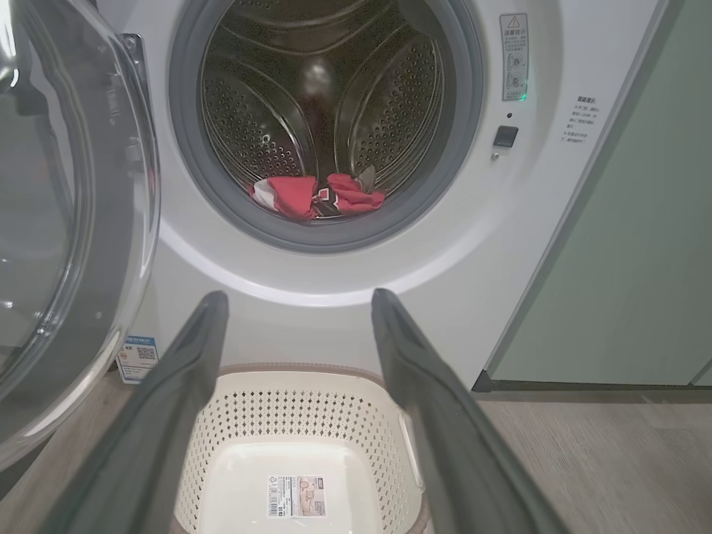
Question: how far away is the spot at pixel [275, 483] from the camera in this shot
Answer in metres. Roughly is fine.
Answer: Roughly 0.53 metres.

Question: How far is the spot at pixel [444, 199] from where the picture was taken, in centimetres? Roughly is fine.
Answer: Around 49 centimetres.

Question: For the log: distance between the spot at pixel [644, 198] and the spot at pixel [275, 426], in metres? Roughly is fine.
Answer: About 0.62 metres.

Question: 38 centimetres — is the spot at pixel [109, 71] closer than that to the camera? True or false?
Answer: true

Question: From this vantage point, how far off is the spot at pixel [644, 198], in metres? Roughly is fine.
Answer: The depth is 0.51 metres.

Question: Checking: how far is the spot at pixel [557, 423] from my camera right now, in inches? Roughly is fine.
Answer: Estimated at 29 inches.

